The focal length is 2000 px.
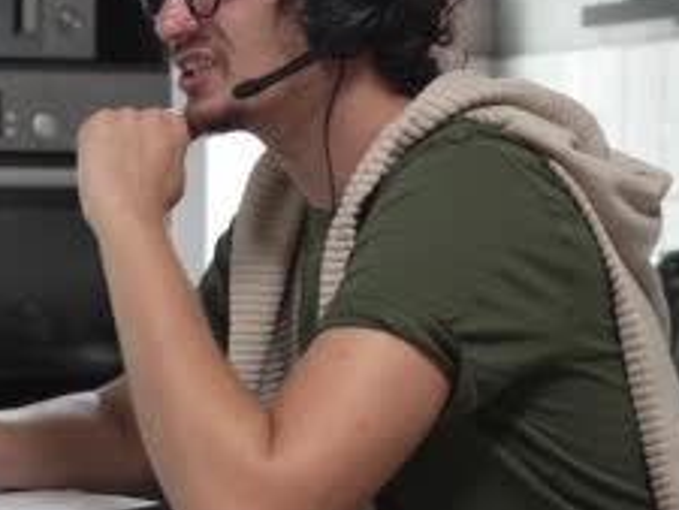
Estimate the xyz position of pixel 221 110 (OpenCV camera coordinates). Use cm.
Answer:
(-9, -12, 160)

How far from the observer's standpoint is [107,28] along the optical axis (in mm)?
3513

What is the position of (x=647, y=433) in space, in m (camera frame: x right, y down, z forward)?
(0.22, 0.13, 1.47)

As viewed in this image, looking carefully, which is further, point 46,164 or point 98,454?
point 46,164

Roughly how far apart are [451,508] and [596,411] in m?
0.13

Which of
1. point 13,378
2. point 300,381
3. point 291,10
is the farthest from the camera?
point 13,378

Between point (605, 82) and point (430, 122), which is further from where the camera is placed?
point (605, 82)

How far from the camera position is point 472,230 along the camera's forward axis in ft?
4.52

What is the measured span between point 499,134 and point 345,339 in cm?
22

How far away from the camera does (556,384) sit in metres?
1.45

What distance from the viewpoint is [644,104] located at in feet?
10.9

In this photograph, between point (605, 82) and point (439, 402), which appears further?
point (605, 82)

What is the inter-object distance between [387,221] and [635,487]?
27 cm

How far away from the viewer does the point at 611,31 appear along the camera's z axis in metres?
3.46

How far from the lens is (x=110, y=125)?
152 cm

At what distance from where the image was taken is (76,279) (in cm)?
344

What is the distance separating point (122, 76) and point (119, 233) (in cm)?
201

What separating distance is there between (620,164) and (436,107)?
15 cm

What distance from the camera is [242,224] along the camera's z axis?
168 centimetres

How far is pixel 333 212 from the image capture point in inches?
65.0

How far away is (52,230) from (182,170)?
193 centimetres

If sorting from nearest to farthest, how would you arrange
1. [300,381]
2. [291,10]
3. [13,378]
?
[300,381] → [291,10] → [13,378]

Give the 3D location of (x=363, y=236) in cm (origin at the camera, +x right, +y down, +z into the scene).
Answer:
(2, -1, 141)
